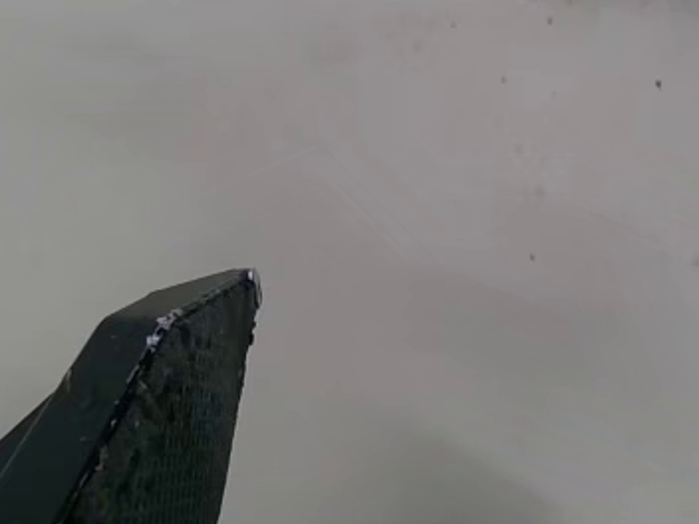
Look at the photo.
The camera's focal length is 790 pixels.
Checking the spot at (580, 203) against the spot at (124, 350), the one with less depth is the spot at (124, 350).
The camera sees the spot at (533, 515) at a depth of 0.121 metres.
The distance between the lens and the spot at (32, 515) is 0.061 metres.
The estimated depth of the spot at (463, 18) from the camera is 0.196 metres.
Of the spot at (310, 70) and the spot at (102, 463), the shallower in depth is the spot at (102, 463).
